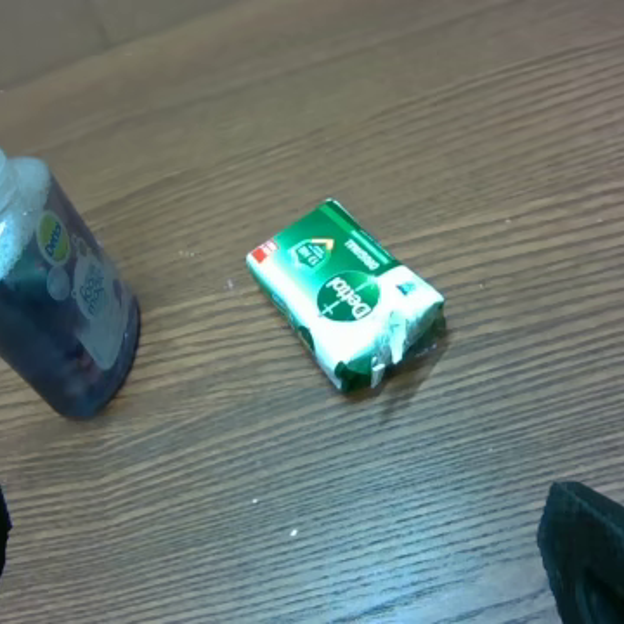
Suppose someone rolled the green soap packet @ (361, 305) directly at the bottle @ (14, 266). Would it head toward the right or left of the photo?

left

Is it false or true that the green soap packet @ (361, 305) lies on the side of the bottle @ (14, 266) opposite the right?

false

